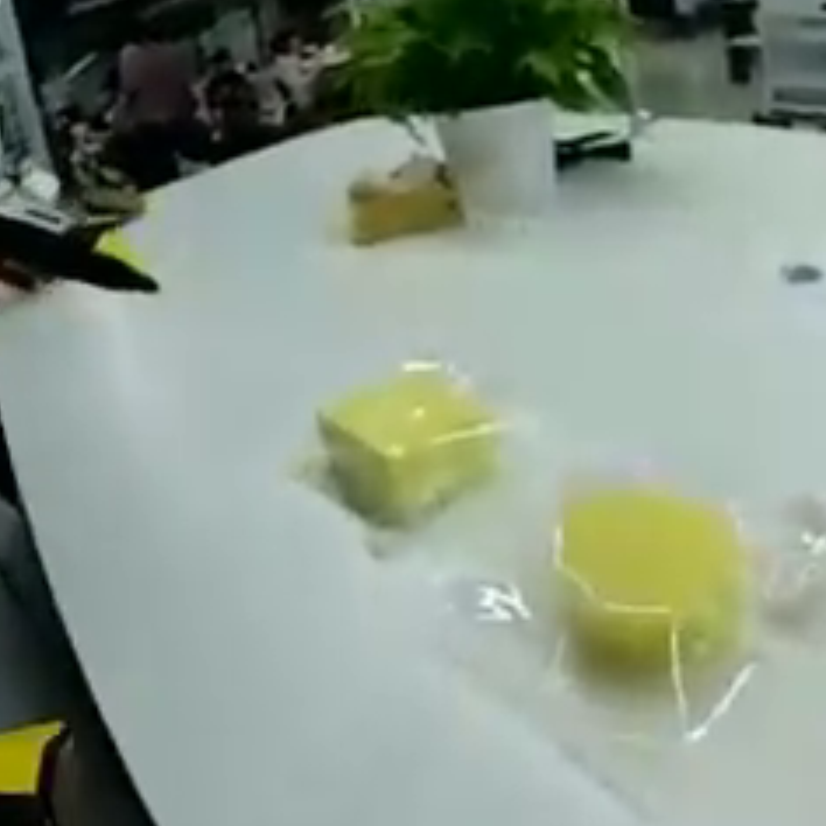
Q: How much distance separates the camera from the square yellow silicone block at (411,442)?
A: That's 15.0 in.
Q: Tell me how wide the round yellow block at (652,565) is.
A: 2.9 in or so.
Q: Which one is more distant from the lens: the round yellow block at (652,565) or the potted plant?
A: The potted plant is further away.
